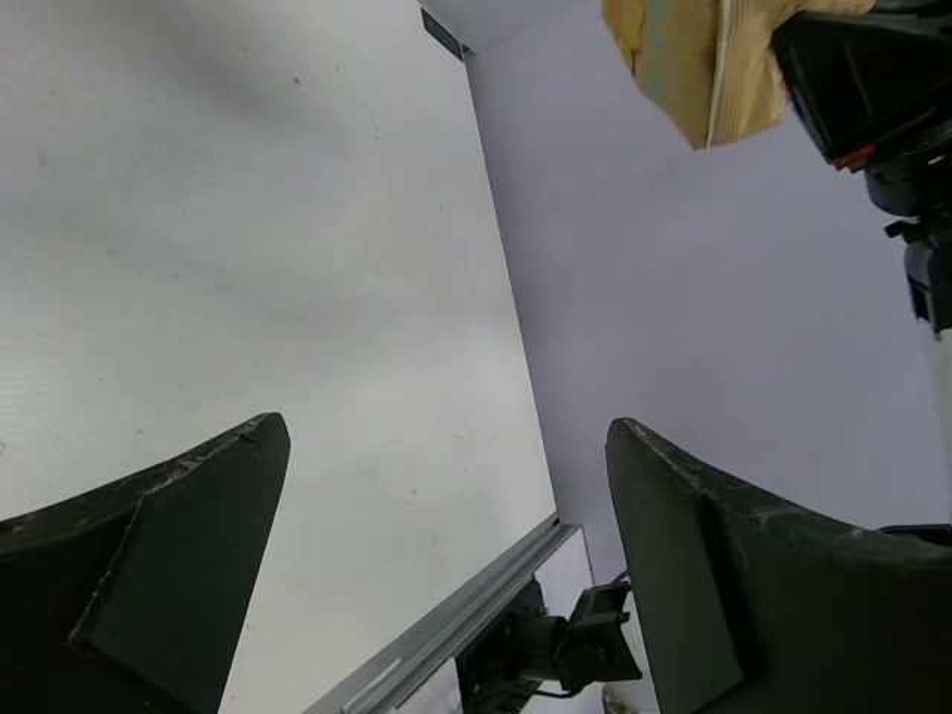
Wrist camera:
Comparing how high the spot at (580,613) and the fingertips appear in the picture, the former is lower.
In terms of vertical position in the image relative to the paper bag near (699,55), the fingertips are further down.
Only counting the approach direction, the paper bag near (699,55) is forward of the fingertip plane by 0.211 m.
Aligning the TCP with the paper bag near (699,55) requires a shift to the right.
